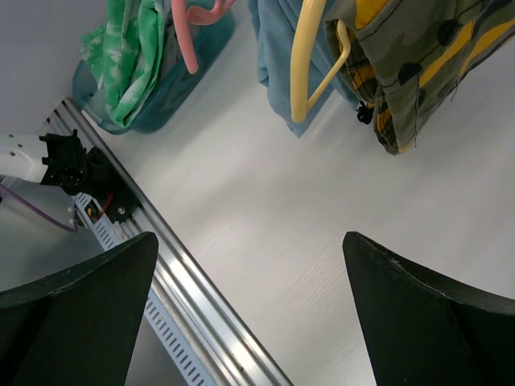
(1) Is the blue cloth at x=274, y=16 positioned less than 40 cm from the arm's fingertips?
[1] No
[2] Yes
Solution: 2
